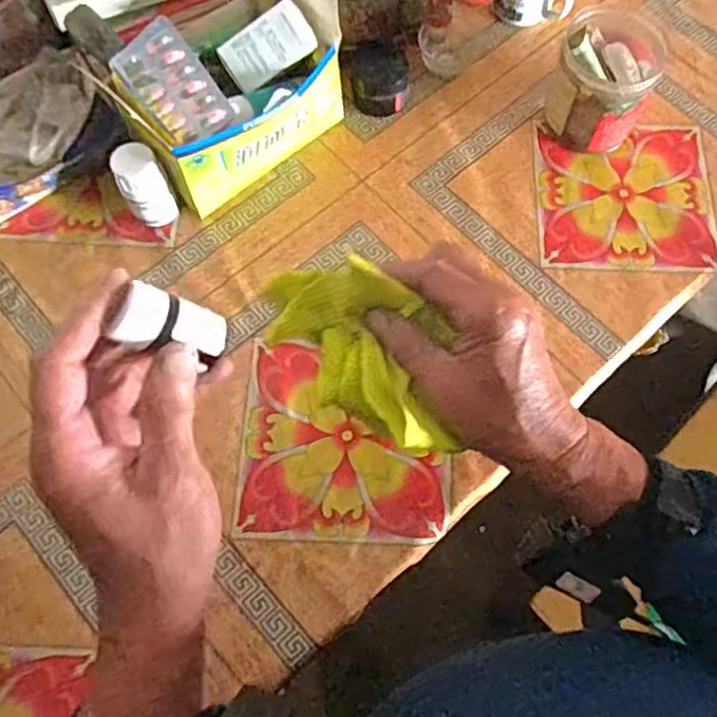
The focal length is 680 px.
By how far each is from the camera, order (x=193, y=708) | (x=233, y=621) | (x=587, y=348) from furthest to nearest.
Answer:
1. (x=587, y=348)
2. (x=233, y=621)
3. (x=193, y=708)

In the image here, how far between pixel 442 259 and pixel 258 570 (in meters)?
0.26

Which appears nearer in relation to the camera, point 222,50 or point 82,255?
point 222,50

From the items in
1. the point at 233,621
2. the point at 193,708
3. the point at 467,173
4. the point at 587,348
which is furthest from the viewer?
the point at 467,173

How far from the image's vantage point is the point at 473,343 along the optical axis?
0.38 m

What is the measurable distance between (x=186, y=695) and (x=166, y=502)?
0.10 metres

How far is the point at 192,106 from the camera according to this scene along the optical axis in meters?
0.50

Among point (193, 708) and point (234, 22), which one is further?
point (234, 22)

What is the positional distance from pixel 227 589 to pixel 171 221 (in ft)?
0.98

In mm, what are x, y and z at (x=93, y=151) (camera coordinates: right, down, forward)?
(-221, -174, 584)

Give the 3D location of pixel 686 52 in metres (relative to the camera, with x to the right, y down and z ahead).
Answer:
(0.312, -0.291, 0.615)

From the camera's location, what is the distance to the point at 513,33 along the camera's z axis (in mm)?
630

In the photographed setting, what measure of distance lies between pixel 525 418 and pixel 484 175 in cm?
29.0

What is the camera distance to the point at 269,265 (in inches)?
22.08

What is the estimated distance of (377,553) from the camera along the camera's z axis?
48.6cm

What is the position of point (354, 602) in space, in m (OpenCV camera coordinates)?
(-0.002, 0.168, 0.477)

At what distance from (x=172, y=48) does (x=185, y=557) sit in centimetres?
35.4

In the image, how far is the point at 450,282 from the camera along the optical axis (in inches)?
15.17

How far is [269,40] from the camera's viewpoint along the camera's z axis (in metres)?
0.52

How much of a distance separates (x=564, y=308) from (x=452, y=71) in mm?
253

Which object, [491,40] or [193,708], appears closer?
[193,708]

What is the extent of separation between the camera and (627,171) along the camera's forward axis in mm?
579

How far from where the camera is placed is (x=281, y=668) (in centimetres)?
46.5
